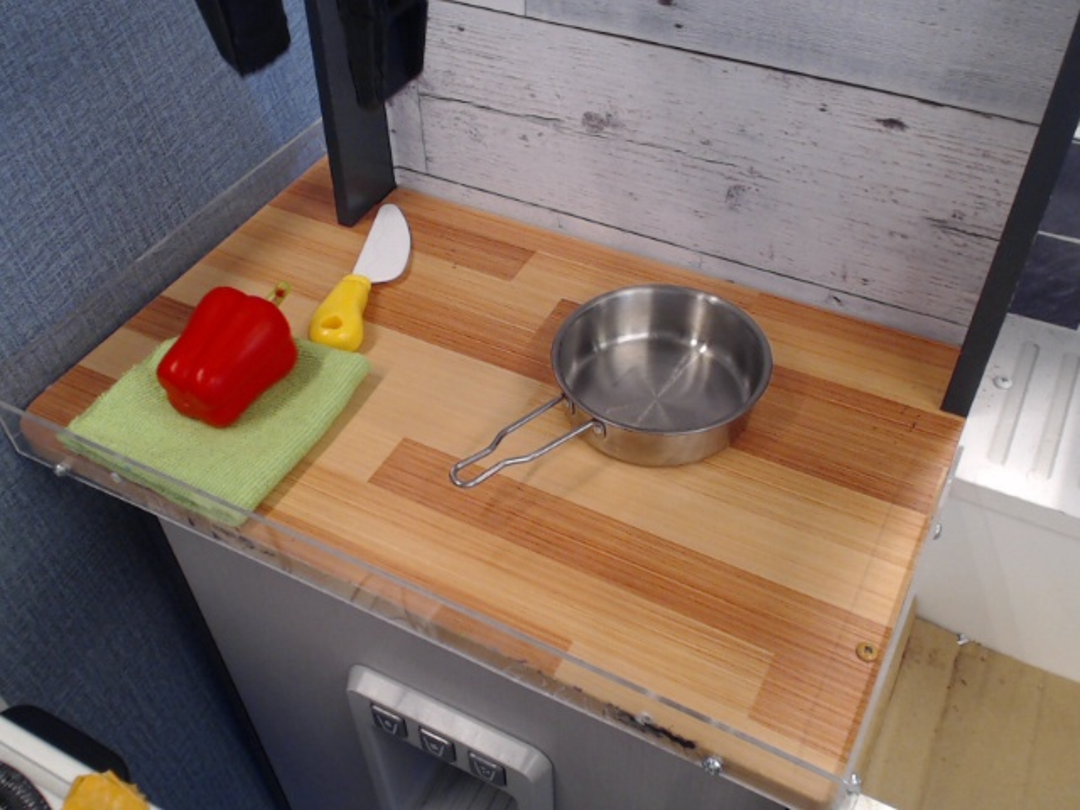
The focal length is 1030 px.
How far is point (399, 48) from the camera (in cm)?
33.0
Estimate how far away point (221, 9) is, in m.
0.335
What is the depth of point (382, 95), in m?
0.325
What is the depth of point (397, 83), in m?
0.336
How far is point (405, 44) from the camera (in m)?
0.333
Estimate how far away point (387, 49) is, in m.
0.325
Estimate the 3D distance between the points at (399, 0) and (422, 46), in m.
0.024
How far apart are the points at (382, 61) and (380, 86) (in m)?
0.009
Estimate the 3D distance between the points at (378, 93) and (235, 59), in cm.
6.1
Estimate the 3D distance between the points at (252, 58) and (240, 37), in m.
0.009
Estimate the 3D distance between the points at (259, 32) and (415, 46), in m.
0.061
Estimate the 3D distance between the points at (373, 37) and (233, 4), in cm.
6.4
